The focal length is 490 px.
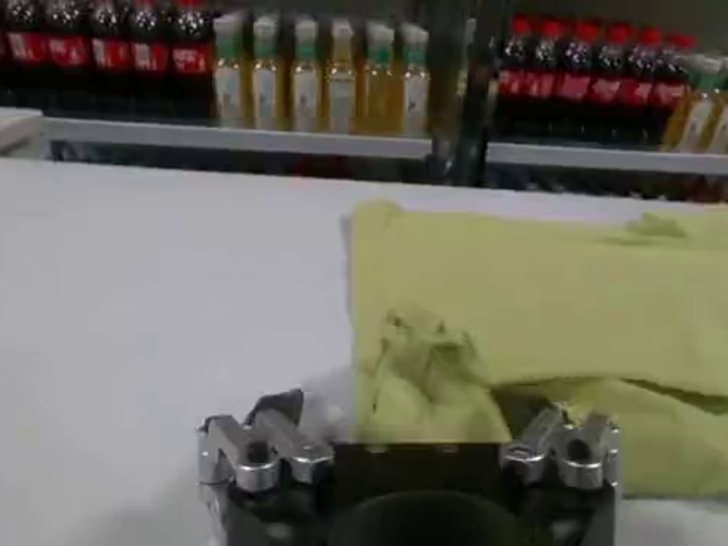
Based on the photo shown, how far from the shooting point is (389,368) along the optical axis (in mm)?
252

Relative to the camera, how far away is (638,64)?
1008 millimetres

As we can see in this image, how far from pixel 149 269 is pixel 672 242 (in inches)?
16.88

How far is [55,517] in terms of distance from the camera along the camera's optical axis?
17.7 cm

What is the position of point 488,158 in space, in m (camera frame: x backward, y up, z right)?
(-1.036, 0.244, 0.265)

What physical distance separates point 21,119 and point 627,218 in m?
0.762

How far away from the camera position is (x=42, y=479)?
0.624 feet

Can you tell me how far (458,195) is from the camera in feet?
1.689

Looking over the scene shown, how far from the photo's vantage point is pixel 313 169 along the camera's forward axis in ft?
3.761

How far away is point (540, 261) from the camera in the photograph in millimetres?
385

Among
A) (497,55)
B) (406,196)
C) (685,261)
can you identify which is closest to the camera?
(685,261)

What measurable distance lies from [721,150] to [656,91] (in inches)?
9.02

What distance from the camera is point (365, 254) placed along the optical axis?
1.227 feet

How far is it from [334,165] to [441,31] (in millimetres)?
369

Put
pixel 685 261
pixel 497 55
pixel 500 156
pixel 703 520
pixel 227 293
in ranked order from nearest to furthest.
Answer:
pixel 703 520
pixel 227 293
pixel 685 261
pixel 497 55
pixel 500 156

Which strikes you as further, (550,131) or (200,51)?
(550,131)

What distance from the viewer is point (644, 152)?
105.3cm

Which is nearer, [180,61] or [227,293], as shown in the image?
[227,293]

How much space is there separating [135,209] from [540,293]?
0.335m

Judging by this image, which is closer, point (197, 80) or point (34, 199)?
point (34, 199)

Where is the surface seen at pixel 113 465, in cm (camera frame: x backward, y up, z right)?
(-19.9, -7.8, -10.2)

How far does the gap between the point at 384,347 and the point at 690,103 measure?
1116 millimetres

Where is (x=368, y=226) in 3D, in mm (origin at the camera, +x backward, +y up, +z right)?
(-416, 39, 4)
